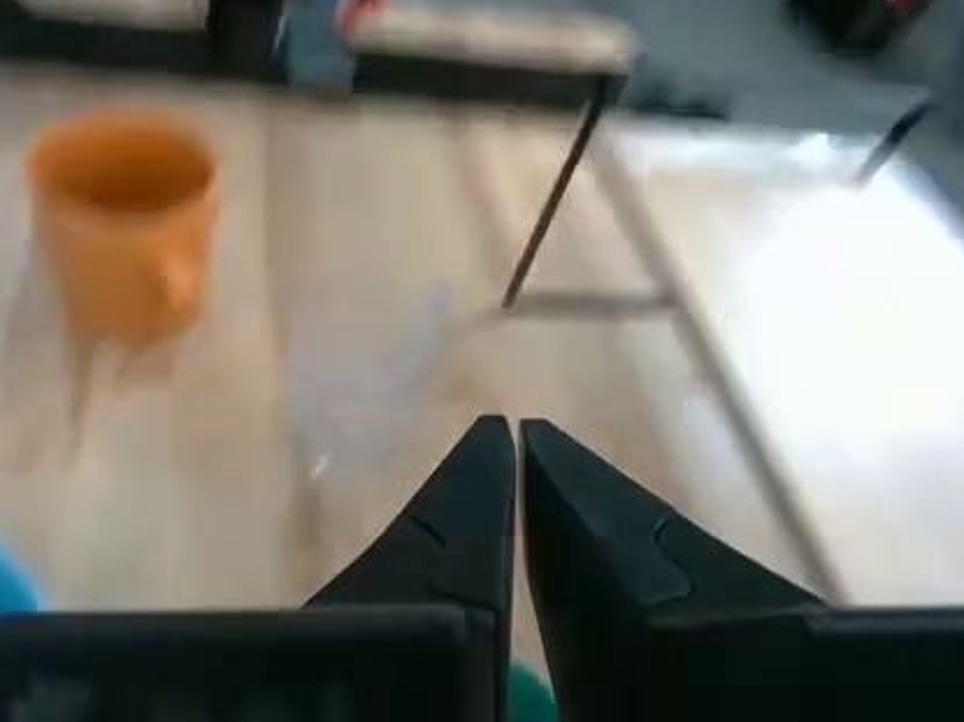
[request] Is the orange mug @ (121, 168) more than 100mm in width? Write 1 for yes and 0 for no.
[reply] 0
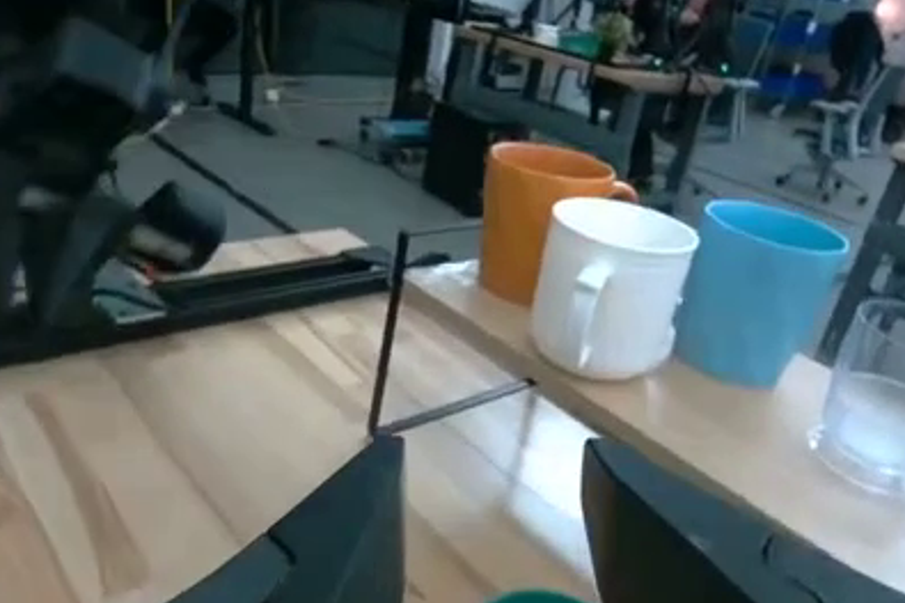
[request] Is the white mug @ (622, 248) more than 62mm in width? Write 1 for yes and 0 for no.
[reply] 1
